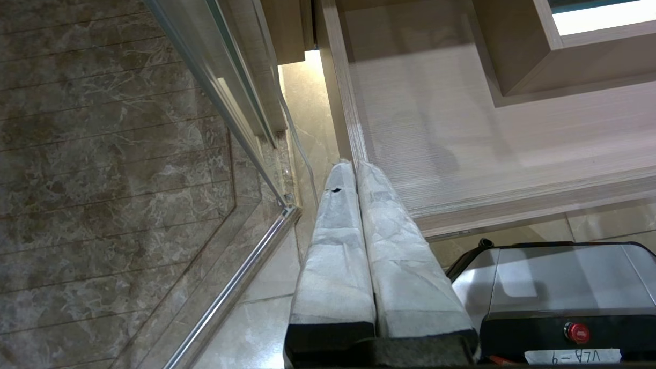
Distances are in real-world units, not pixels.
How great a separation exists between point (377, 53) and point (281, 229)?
393 millimetres

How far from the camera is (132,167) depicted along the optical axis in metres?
0.787

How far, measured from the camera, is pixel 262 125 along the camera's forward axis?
64.2 cm

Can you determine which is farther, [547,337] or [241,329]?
[241,329]

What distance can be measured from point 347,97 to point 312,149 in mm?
418

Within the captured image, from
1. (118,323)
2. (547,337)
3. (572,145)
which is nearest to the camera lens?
(547,337)

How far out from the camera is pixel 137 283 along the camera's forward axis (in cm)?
70.8

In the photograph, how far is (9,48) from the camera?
88.7 centimetres

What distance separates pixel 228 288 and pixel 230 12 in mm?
507

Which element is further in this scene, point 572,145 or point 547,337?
point 572,145

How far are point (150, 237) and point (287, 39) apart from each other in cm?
49.8

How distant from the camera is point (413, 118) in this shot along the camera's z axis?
54.4cm

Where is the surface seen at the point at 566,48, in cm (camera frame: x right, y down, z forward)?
(29.6, -17.0, 44.0)

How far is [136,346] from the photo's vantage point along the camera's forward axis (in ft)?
2.223

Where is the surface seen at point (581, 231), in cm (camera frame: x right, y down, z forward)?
(54.6, 10.2, 75.7)

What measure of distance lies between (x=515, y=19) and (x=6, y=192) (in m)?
1.055

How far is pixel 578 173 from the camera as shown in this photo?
526 mm

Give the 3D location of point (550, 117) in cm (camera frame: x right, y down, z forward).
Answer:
(34.6, -10.4, 54.7)

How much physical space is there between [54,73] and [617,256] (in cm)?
121.6

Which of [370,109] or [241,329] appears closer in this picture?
[370,109]

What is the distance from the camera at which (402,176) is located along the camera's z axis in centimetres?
52.2

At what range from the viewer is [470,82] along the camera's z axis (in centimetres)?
56.0

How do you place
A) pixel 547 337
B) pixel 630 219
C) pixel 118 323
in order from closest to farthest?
pixel 547 337 < pixel 118 323 < pixel 630 219
